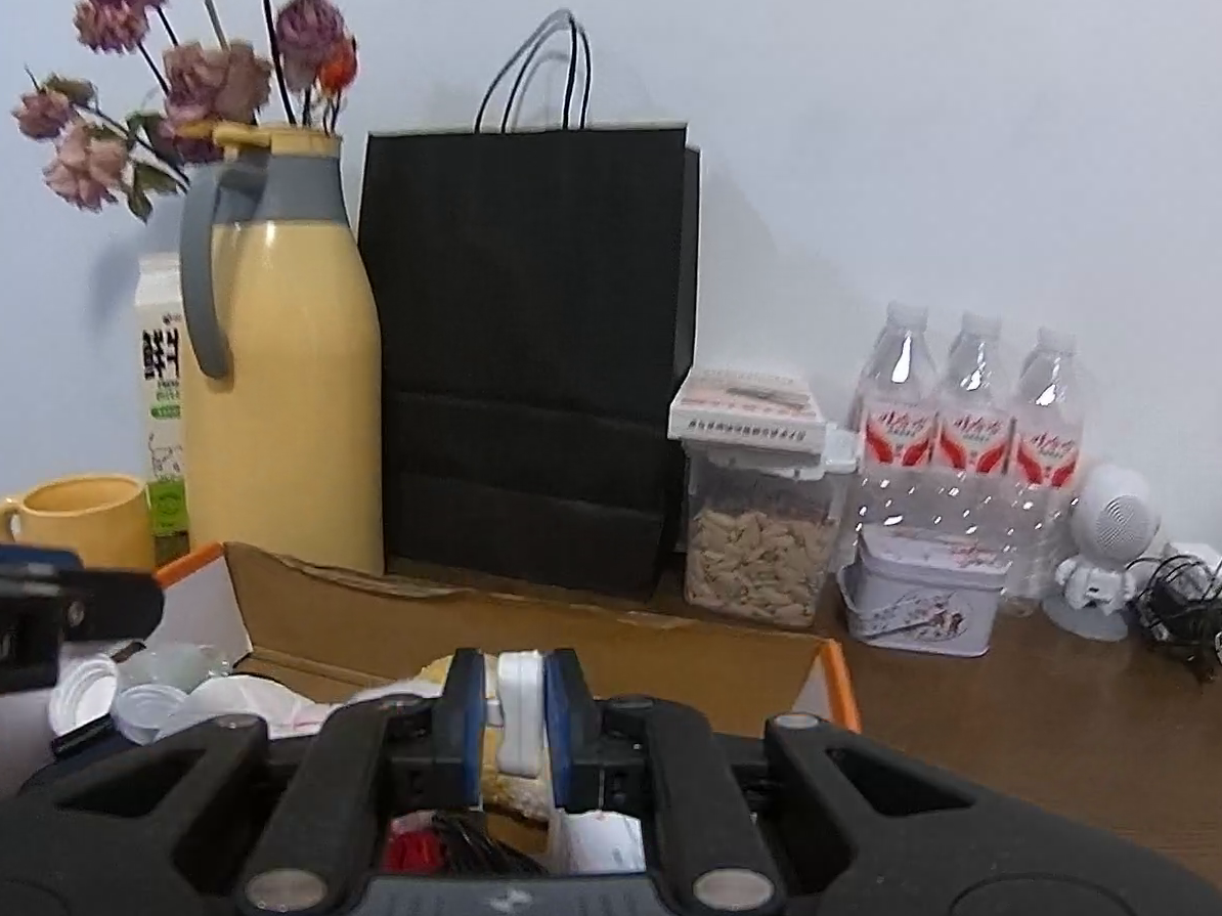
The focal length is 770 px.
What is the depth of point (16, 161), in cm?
80.8
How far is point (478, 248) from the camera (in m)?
0.529
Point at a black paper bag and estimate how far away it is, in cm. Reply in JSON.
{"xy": [531, 267], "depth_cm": 51.6}
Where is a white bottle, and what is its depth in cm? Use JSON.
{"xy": [974, 416], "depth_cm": 48.6}
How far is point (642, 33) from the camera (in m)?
0.538
